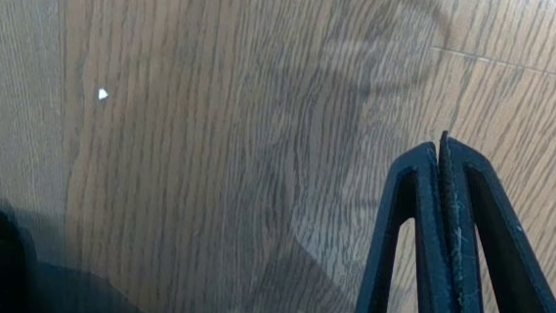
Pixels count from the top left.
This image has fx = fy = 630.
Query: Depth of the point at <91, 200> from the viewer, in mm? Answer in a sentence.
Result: In camera coordinates, the point at <91, 200> has a depth of 528 millimeters.
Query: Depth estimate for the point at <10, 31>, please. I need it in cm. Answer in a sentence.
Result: Relative to the camera, the point at <10, 31> sits at a depth of 48.5 centimeters.
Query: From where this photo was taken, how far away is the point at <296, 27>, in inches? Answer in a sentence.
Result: Measured from the camera, the point at <296, 27> is 17.3 inches away.
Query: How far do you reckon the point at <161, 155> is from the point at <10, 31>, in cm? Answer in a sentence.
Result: The point at <10, 31> lies at a distance from the point at <161, 155> of about 13.3 centimeters.
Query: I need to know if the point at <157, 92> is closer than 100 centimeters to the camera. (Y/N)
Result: Y
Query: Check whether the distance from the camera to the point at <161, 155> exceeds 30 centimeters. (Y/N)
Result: Y
